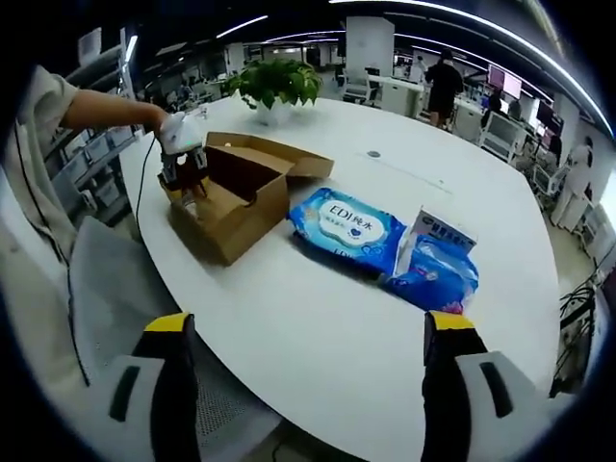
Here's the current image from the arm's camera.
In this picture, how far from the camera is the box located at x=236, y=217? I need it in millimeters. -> about 279 mm
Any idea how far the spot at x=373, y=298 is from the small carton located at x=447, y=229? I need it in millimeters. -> about 164 mm
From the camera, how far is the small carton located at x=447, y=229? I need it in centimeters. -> about 27.4 cm
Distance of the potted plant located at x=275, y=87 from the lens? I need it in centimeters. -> about 60.3 cm
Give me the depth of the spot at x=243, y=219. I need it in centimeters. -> about 29.1 cm
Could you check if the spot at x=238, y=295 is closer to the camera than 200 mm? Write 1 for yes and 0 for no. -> 0
